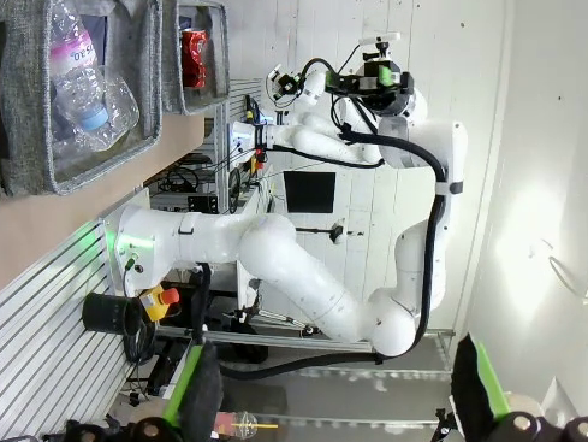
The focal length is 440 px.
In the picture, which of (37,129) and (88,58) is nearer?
(37,129)

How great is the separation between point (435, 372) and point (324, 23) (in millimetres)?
3037

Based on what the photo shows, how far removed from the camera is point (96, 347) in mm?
850

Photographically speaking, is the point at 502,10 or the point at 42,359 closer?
the point at 42,359

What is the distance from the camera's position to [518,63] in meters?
2.931

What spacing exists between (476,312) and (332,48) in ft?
8.278

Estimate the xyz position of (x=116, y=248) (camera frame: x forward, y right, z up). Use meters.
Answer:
(0.911, -0.395, -0.058)

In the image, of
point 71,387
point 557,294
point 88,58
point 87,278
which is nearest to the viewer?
point 88,58

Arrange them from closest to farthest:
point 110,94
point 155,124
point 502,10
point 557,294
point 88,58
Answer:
1. point 88,58
2. point 110,94
3. point 155,124
4. point 557,294
5. point 502,10

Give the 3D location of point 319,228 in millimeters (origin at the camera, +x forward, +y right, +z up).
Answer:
(3664, 213, -60)

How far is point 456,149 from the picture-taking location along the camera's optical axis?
0.783 metres

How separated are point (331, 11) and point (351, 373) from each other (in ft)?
9.664

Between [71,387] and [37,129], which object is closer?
[37,129]

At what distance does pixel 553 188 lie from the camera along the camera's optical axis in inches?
95.04

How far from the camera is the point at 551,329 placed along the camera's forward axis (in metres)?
2.280

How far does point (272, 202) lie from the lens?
300.0 cm

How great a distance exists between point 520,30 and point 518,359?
8.123 ft

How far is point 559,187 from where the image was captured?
233.4cm

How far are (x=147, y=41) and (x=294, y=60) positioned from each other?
2.957 metres

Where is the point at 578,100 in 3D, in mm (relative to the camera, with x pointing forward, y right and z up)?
(2118, 1667, 730)

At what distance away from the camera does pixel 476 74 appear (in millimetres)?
3211

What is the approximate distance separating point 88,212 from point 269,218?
0.441m

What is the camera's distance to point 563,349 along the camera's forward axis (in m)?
2.107
